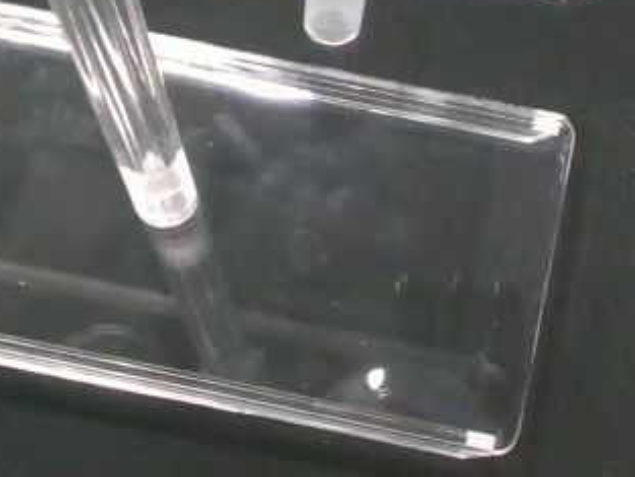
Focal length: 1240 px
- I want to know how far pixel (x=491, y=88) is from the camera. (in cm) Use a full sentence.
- The depth of pixel (x=491, y=88) is 33.7 cm.
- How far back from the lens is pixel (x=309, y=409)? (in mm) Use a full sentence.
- Pixel (x=309, y=409) lies at roughly 298 mm from the camera.
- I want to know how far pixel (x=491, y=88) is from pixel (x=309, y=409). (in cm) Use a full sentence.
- The real-world distance between pixel (x=491, y=88) and pixel (x=309, y=409) is approximately 10.4 cm.
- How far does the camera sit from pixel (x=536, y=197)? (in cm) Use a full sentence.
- The estimated depth of pixel (x=536, y=197) from the camera is 32.0 cm.
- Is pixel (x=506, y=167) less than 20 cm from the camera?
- No.
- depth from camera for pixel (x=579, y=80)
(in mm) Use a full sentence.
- The estimated depth of pixel (x=579, y=80) from the camera is 337 mm.
